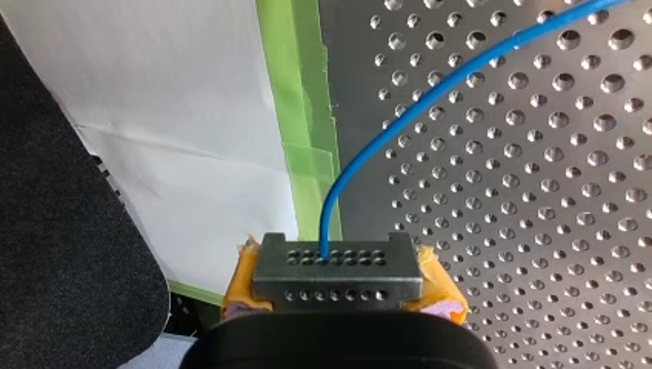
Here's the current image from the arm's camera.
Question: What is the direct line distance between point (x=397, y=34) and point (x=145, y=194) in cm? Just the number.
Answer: 34.1

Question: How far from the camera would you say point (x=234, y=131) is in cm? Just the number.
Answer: 34.4

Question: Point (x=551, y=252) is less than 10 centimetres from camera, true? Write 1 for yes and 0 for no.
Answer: 0

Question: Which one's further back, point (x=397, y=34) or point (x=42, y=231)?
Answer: point (x=42, y=231)

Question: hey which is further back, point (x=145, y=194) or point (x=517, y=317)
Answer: point (x=145, y=194)

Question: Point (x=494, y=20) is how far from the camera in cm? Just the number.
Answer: 21.5

